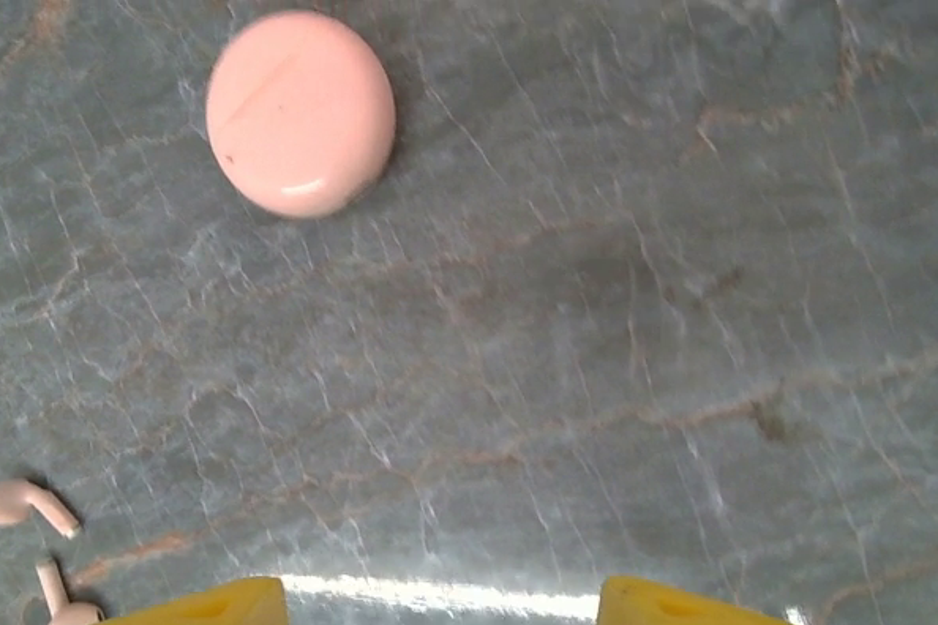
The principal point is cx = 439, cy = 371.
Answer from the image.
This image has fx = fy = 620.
Operator: Along the camera axes (x forward, y right, z up), how far is the earbud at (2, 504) from the camera in each direction? Give signed values in inches.
Robot: (7.9, -5.6, -1.7)
